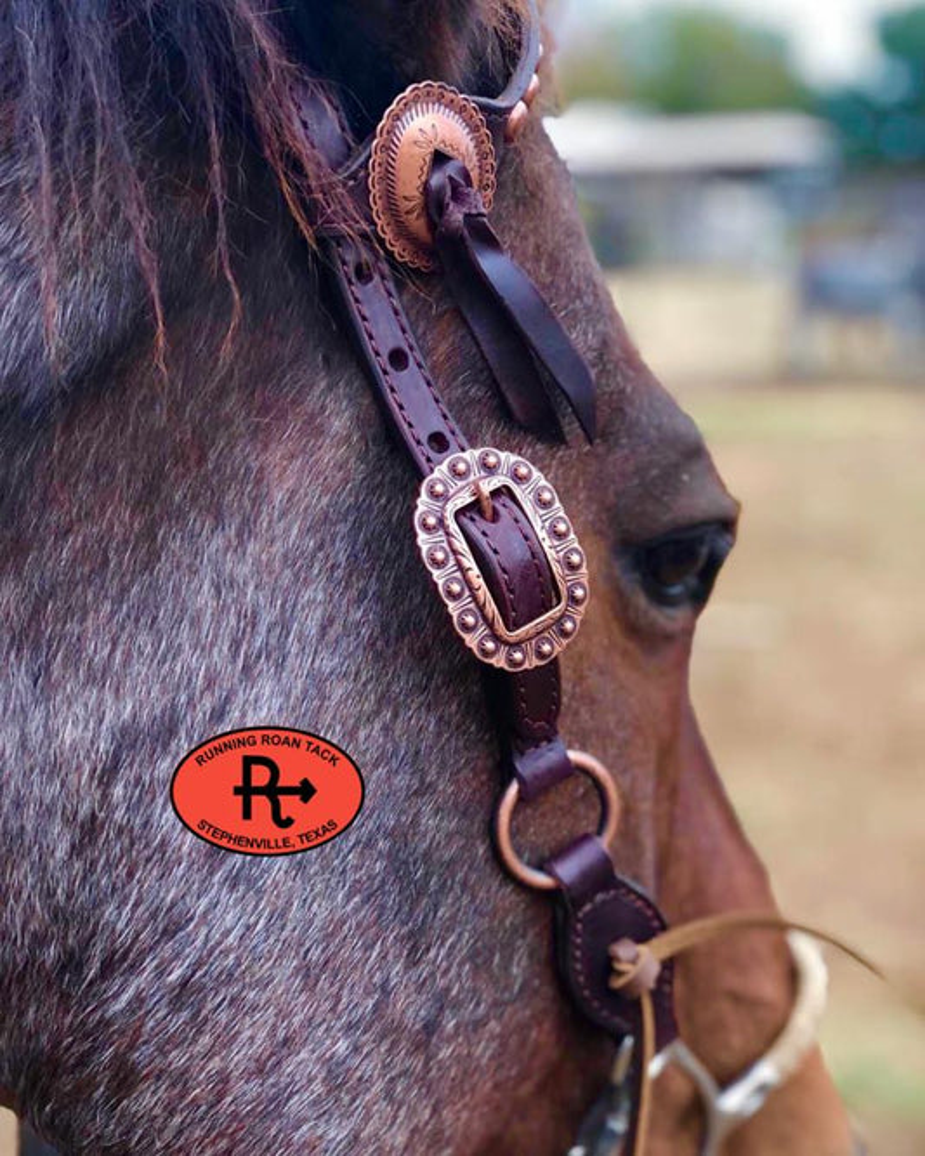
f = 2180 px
Give your best guess for how wide the knotted leather tie seen at (505,308) is. Measure in millimetres. A rough figure will do. Number only. -> 21
69 mm: is the copper ring seen at (603,827) wider than that? Answer yes or no. -> No
How long is the knotted leather tie seen at (505,308) physically? Measure in millimetres. A rough figure will do. Number only. -> 85
what length is the studded buckle seen at (467,573)
Measure in millimetres. A rough figure will do. Number only. -> 59
